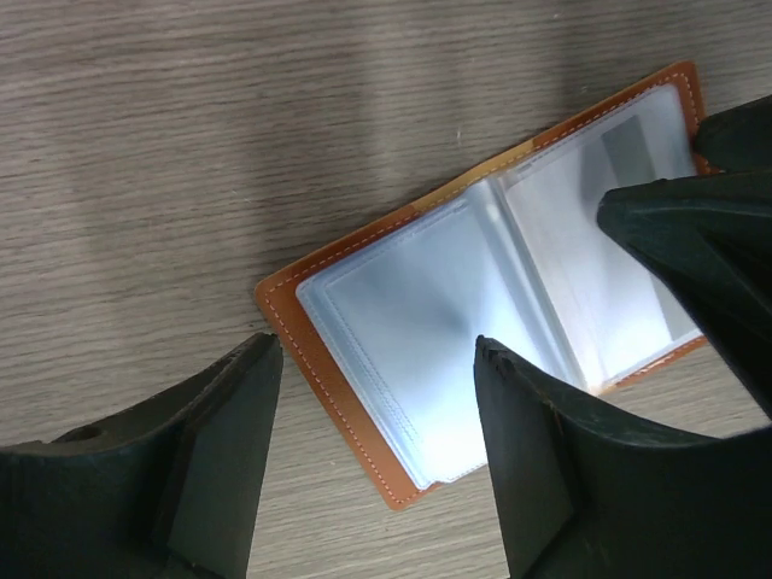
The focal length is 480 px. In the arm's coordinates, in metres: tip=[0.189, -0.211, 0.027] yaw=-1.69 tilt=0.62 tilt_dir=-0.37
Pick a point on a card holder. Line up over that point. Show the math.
Card holder: at (483, 314)
Where the gripper would land: (372, 340)
Gap right in the image ≈ 0.037 m
Gap up in the image ≈ 0.007 m
Image right, in the arm's axes = (cos(yaw), sin(yaw)) = (cos(-1.69), sin(-1.69)) = (-0.119, -0.993)
Image up, in the arm's axes = (-sin(yaw), cos(yaw)) = (0.993, -0.119)
Move = gap right × image right + gap up × image up = 0.037 × (-0.119, -0.993) + 0.007 × (0.993, -0.119) = (0.003, -0.038) m
Goal = tip + move = (0.189, -0.211) + (0.003, -0.038) = (0.192, -0.249) m
Length of the move = √(0.003² + (-0.038)²) = 0.038 m
Lined up already (within 0.02 m)? 0.038 ≥ 0.02, so no
